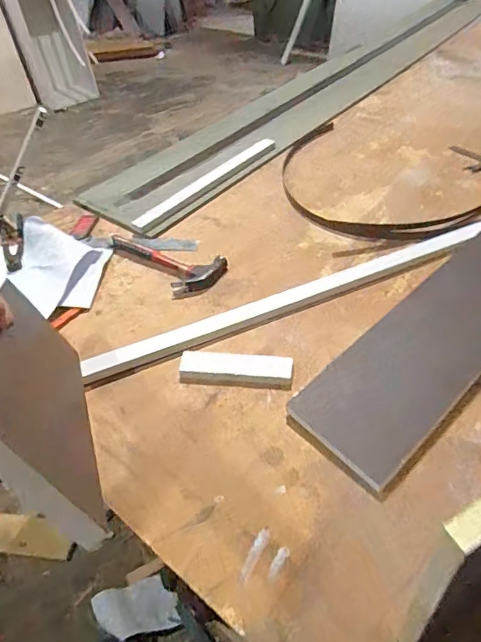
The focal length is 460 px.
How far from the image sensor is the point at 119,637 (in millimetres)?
1193

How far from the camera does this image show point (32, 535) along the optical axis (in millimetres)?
1368

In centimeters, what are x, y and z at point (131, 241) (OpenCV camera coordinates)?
(-23.6, -17.5, 100.4)

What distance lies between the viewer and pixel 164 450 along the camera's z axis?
66.9 centimetres

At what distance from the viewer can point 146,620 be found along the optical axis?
1.209 metres

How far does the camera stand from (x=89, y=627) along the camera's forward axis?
1.228 m

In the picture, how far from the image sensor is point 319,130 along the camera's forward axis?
1.314m

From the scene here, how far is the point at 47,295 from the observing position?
88.2cm

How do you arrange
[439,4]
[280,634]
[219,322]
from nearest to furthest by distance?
[280,634], [219,322], [439,4]

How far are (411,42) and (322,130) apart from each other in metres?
0.803

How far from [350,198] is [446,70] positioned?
3.050 feet

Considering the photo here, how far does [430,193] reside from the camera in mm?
1035

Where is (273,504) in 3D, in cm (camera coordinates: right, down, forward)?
(4.2, 22.6, 59.2)

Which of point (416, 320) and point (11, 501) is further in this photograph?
point (11, 501)

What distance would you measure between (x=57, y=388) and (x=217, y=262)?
1.198 feet

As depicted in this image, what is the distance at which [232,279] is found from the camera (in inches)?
35.82

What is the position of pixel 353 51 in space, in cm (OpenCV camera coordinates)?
(43.6, -103.7, 168.8)

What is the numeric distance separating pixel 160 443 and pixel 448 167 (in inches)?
36.88

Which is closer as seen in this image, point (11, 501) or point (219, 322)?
point (219, 322)

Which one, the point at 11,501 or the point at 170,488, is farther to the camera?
the point at 11,501

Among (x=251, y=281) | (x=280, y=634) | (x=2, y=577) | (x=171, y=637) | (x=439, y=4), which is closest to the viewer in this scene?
(x=280, y=634)

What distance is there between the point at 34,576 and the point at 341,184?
4.273 ft

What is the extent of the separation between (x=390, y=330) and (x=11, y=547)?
1.226 m
